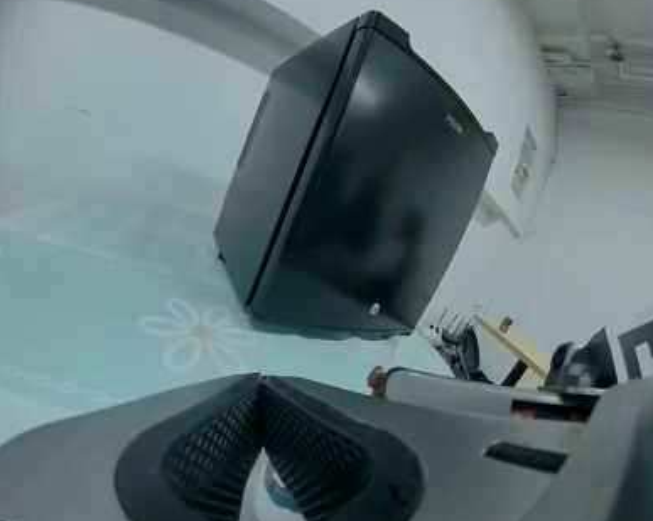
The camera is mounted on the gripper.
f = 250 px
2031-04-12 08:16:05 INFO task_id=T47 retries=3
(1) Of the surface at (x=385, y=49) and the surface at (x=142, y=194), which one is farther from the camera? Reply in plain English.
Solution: The surface at (x=142, y=194).
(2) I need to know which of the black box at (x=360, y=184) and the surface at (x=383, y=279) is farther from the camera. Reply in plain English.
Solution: the surface at (x=383, y=279)
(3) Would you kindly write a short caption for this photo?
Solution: A tilted, wide-angle view of a black mini fridge beyond a robotic gripper in a white-walled room.
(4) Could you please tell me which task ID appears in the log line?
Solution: The task ID in the log line is T47.
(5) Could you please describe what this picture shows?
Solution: A gripper with dark, mesh-like fingers is in the foreground, facing a small black fridge against a white wall, with a wooden-topped table and other items off to the right.
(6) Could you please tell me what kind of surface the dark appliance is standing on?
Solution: It is standing on a pale green covering decorated with a white flower.
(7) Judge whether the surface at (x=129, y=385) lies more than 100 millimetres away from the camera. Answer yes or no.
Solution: yes
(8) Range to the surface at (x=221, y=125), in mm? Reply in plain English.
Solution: 730 millimetres from the camera.
